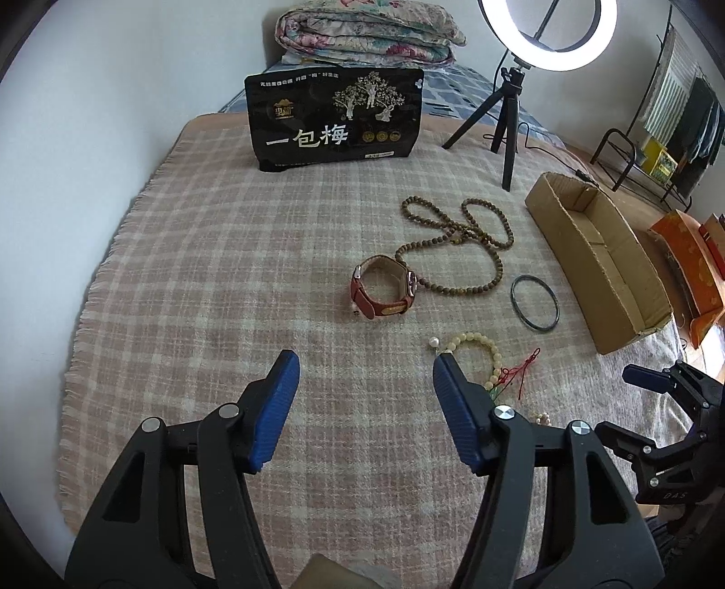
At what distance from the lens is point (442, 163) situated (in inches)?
15.96

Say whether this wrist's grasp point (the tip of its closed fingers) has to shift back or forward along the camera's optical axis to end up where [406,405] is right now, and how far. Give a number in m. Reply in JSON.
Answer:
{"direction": "forward", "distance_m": 0.078}

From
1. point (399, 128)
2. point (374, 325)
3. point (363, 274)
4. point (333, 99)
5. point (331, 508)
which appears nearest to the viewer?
point (331, 508)

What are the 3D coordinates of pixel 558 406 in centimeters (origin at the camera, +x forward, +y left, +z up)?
(20.6, -19.2, -11.8)

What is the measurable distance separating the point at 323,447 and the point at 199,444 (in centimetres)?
15.2

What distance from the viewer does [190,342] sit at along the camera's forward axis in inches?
8.50

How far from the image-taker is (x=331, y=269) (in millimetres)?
271

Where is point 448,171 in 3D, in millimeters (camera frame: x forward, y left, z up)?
(393, -131, 177)

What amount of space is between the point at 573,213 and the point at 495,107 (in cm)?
59.3

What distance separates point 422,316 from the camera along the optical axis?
0.253 meters

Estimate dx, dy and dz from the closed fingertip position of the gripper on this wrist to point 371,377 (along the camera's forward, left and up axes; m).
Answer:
(0.088, -0.007, -0.040)

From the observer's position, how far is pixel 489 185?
390mm

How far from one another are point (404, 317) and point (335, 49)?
1.096m

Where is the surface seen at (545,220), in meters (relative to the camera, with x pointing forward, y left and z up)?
(0.318, -0.251, 0.090)

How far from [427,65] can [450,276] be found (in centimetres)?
109.3

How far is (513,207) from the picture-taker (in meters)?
0.361

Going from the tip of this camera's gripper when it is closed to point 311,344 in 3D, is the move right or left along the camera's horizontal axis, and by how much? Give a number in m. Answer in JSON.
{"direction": "left", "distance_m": 0.043}

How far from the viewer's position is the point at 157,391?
18.7cm

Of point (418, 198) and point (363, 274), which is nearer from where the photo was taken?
point (363, 274)

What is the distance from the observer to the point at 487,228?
32.9 centimetres

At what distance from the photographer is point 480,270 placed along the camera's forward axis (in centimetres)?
28.6

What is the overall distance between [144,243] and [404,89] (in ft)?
1.305

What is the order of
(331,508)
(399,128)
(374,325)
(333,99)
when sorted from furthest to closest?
1. (399,128)
2. (333,99)
3. (374,325)
4. (331,508)

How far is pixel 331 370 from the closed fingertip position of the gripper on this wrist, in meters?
0.098

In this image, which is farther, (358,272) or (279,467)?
(358,272)

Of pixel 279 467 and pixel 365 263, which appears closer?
pixel 279 467

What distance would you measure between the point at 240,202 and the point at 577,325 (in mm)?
438
